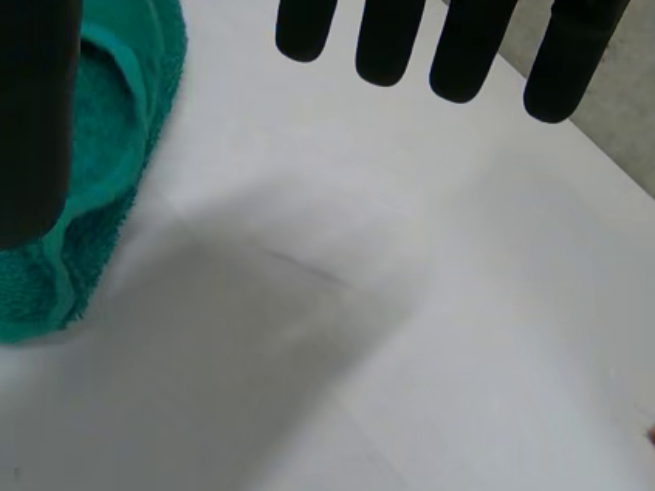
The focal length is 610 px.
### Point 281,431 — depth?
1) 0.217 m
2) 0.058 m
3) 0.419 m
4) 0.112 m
1

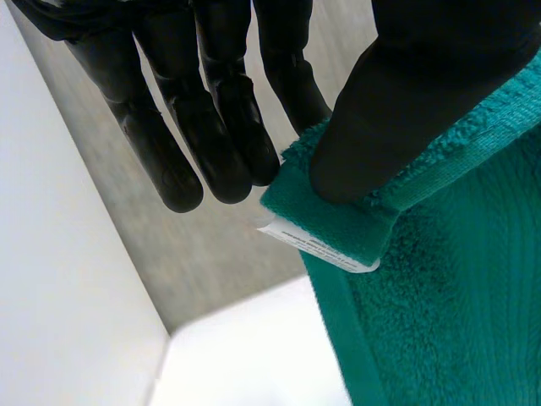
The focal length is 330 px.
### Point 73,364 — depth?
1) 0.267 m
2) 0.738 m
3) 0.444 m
3

